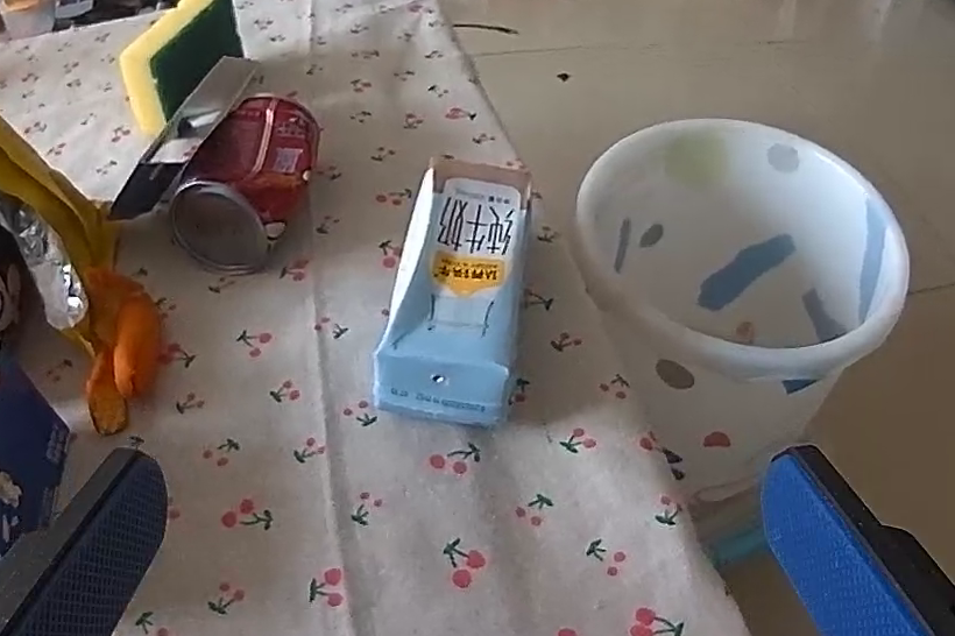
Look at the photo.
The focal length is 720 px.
**Question:** Panning which way, right or left, would be sensible if you want the yellow-green sponge centred in the shot?
**Answer:** left

**Question:** If you stood beside the camera facing the same way as the lens, which side is the yellow-green sponge on, left or right?
**Answer:** left

**Question:** For someone facing the lens head-on, which arm, left or right, would have to reach across their body to touch the white bin seen at (x=743, y=262)?
**Answer:** right

**Question:** If the white bin seen at (x=743, y=262) were pushed a little toward the right edge of the frame, would it get farther from the centre?
**Answer:** yes

